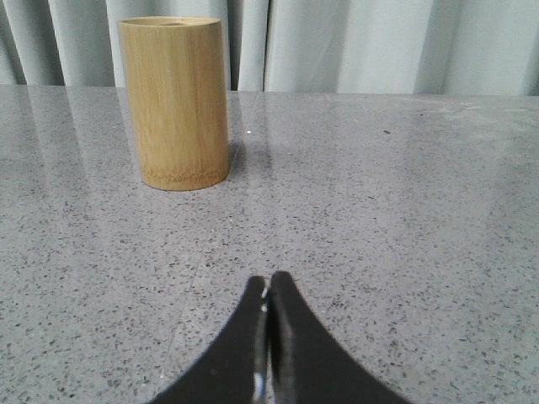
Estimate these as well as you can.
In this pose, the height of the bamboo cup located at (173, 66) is 12.8 cm.
